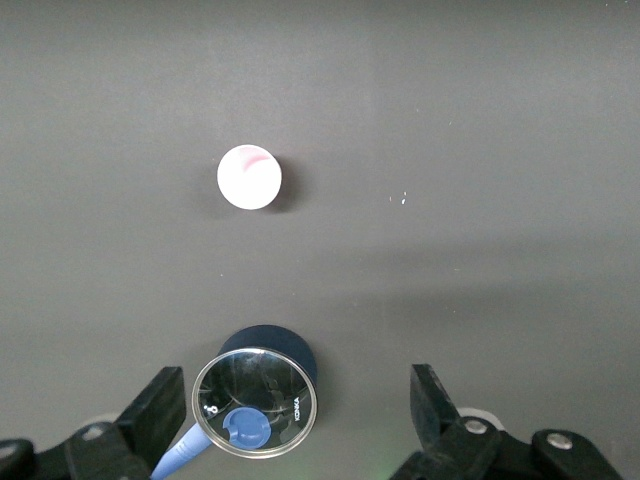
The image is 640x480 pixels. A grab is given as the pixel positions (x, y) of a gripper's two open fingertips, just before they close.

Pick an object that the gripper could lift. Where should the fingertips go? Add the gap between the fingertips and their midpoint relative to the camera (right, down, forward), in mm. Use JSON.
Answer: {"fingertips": [[247, 141], [266, 208]], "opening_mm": 90, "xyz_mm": [-87, -90, 510]}

